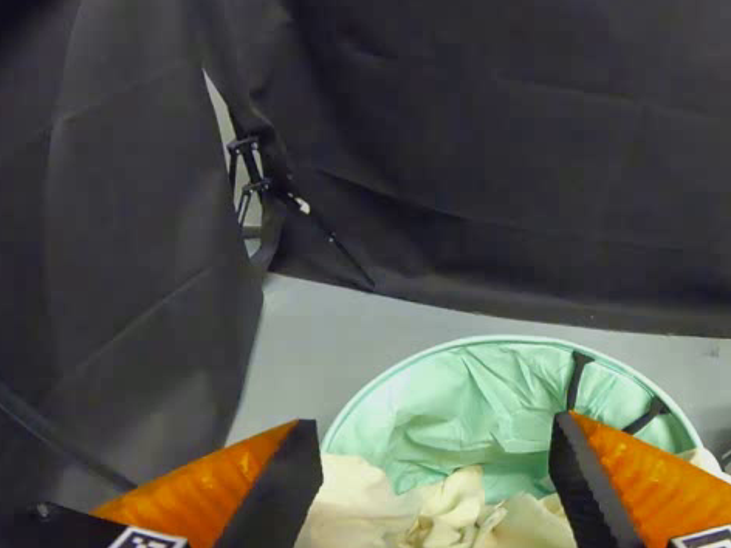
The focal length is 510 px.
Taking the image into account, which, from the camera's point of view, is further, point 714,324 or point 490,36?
point 714,324

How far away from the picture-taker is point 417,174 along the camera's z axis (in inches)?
36.06

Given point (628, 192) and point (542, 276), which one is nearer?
point (628, 192)

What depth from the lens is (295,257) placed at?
1211 millimetres

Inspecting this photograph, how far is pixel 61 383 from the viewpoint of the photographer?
2.105 feet

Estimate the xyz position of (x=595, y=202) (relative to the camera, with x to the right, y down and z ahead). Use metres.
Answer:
(0.435, -0.148, 0.857)

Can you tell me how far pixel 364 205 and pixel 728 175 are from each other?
0.731m

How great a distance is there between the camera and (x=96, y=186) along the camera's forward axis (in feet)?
2.026

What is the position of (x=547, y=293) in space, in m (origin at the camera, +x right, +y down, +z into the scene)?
(0.428, 0.060, 1.119)

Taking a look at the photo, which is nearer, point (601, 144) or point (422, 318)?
point (601, 144)

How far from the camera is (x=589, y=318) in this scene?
3.651ft

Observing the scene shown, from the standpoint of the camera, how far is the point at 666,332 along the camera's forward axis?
1.098 meters

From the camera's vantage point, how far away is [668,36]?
21.95 inches

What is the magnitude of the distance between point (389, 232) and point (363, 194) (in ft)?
0.423

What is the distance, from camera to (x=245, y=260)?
999mm

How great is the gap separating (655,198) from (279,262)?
2.912 feet

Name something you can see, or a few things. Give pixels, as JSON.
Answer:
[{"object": "hamper", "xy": [497, 383]}, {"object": "clothes", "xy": [451, 545]}]

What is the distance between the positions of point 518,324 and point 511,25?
2.564 ft
